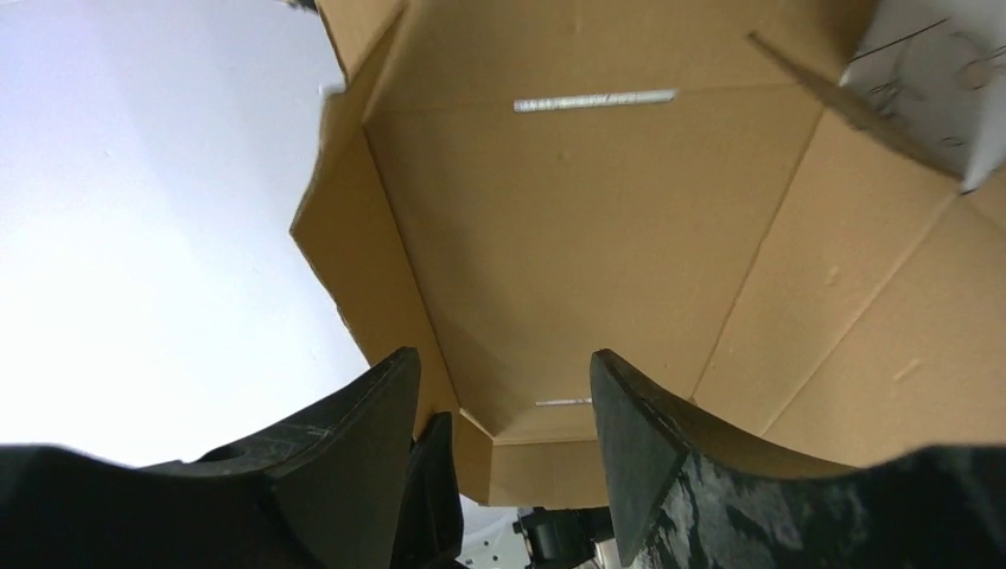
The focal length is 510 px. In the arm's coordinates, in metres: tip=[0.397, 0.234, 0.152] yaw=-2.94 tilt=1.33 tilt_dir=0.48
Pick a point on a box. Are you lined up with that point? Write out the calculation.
Box: at (700, 231)
Spot straight below the gripper: (945, 243)
Offset right in the image ≈ -0.063 m
Offset up in the image ≈ -0.084 m (measured in the arm's xy plane; from this camera angle, the point appears above the landing spot)
Image right, in the arm's axes = (cos(yaw), sin(yaw)) = (cos(-2.94), sin(-2.94)) = (-0.980, -0.200)
Image up, in the arm's axes = (-sin(yaw), cos(yaw)) = (0.200, -0.980)
Move = offset right × image right + offset up × image up = -0.063 × (-0.980, -0.200) + (-0.084) × (0.200, -0.980) = (0.045, 0.095) m
Goal = tip + move = (0.397, 0.234) + (0.045, 0.095) = (0.442, 0.329) m
Distance to move = √(0.045² + 0.095²) = 0.105 m
Lined up (within 0.02 m)? 0.105 ≥ 0.02, so no
